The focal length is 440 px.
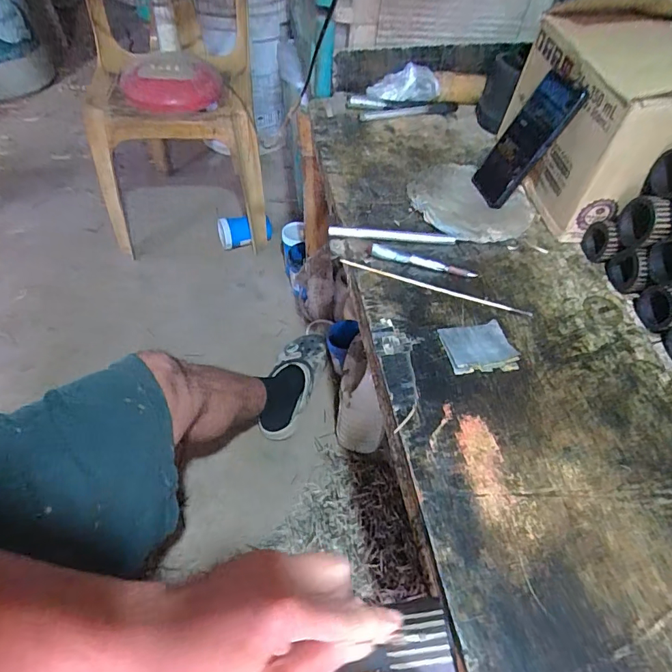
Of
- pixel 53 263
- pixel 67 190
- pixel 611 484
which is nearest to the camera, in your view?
pixel 611 484

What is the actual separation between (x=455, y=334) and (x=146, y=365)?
14.14 inches

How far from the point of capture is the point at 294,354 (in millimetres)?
1035

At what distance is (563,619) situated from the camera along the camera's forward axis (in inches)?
12.49

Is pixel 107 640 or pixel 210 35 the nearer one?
pixel 107 640

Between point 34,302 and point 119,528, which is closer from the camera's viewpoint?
point 119,528

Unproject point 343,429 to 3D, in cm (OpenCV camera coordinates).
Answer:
(1.5, 18.5, 87.5)

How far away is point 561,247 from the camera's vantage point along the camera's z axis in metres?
0.581

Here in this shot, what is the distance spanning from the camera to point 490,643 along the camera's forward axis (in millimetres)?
304

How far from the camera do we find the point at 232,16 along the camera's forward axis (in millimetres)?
1242

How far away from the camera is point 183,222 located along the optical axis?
137.8 cm

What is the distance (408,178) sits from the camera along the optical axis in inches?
25.59

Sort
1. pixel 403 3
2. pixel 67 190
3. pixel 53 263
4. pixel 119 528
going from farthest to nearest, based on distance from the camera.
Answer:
1. pixel 67 190
2. pixel 53 263
3. pixel 403 3
4. pixel 119 528

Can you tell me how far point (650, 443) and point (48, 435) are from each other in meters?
0.575

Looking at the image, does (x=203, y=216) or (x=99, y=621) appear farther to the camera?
(x=203, y=216)

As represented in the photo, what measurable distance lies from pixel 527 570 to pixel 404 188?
0.490 meters

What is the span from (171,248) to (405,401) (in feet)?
3.592

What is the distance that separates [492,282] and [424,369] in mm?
160

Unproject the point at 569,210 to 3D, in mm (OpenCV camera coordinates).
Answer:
(298, -161, 567)

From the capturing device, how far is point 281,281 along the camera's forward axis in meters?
1.245

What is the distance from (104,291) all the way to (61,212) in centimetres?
38.9

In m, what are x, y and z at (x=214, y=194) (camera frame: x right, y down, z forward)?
(-0.399, -0.461, 1.452)

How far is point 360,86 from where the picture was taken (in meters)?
0.796
